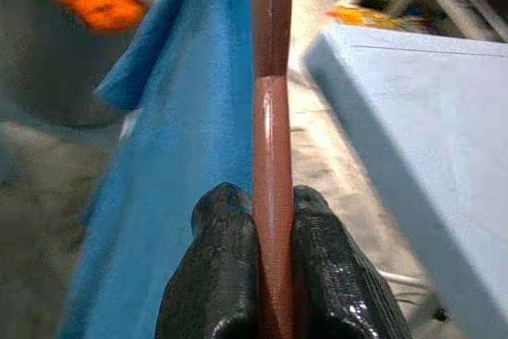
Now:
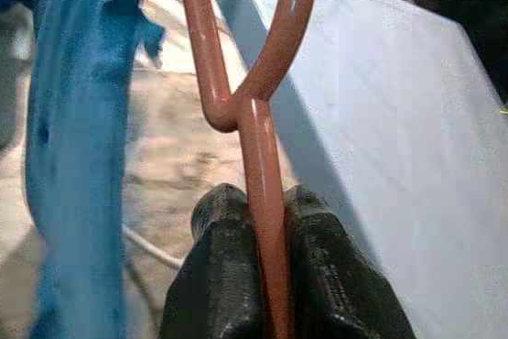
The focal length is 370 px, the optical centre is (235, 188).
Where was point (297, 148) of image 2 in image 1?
[417, 236]
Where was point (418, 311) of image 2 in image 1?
out of view
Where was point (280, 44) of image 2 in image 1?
moved
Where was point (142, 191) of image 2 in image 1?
hidden
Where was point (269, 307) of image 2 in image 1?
on the gripper
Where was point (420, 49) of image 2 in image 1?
out of view
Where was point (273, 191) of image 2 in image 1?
moved
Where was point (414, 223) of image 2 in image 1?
out of view
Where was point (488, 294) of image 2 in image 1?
out of view
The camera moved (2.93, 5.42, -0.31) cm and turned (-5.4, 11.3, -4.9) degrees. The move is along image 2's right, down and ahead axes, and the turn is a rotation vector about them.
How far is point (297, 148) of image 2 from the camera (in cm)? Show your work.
Same point in image 1: (417, 236)
Lens distortion: small
With the camera's turn undone = (417, 236) rotated by (5.4, -11.3, 4.9) degrees = (329, 210)
Disparity in y = 210 - 148 = 62 px
Pixels from centre = 210 - 188 = 22 px
Depth = (focal length * move down - pixels from centre * move ahead) / disparity = (370 * 5.42 - 22 * (-0.31)) / 62 = (2005.4 - (-6.82)) / 62 = 2012.22 / 62 = 32.5 cm
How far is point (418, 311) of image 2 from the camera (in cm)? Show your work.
Same point in image 1: out of view, so can't triangulate
Depth ≈ 30.1 cm
